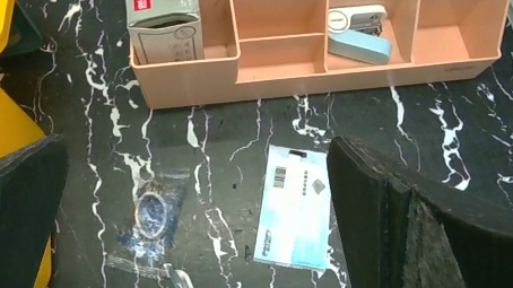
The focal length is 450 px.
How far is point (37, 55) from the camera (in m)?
0.441
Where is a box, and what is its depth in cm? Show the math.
Pixel: (164, 16)
Edge pixels: (128, 28), (200, 22)
Span in the image = √((200 − 128)² + (28 − 22)²) = 72 px
True span ≈ 5.3 cm
Distance = focal length × true span / span in the image = 450 × 5.3 / 72 = 33.1 cm
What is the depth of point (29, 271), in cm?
11.7
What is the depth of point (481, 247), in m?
0.066
